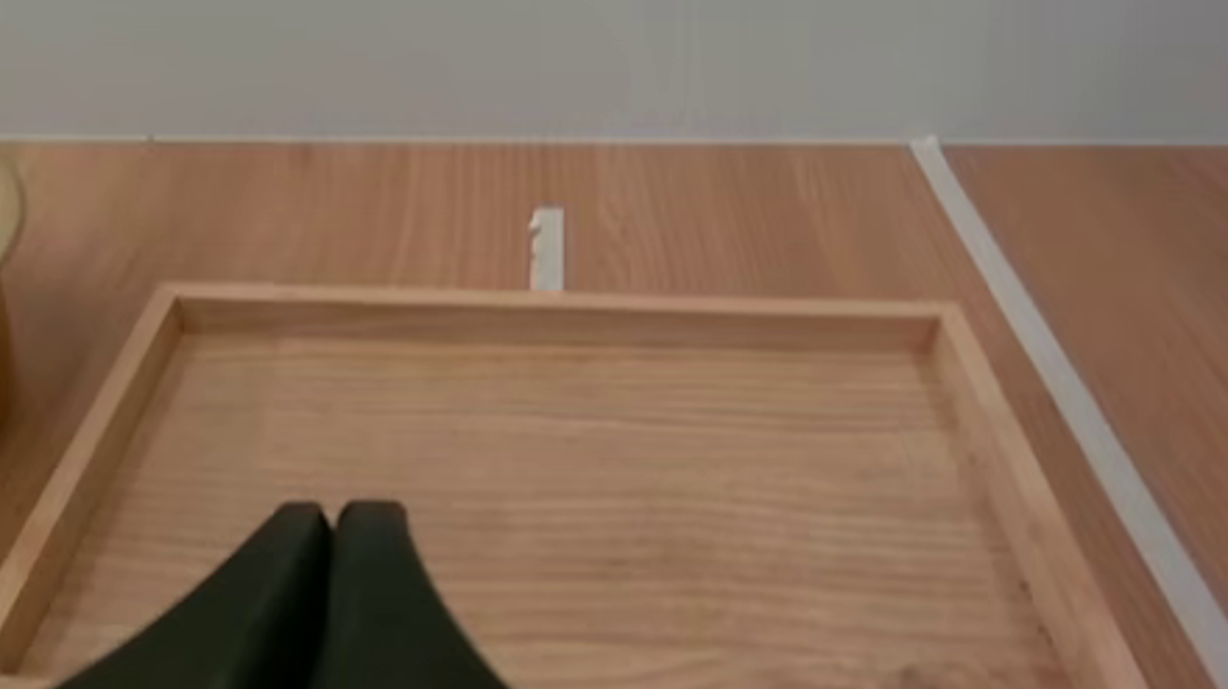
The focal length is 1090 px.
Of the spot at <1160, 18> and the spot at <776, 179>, the spot at <776, 179> is lower.
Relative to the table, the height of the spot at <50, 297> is 0 millimeters.
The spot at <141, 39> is 50 millimeters above the table.
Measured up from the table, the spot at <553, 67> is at 36 millimeters.
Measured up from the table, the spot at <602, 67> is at 36 millimeters.
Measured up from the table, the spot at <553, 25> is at 56 millimeters.
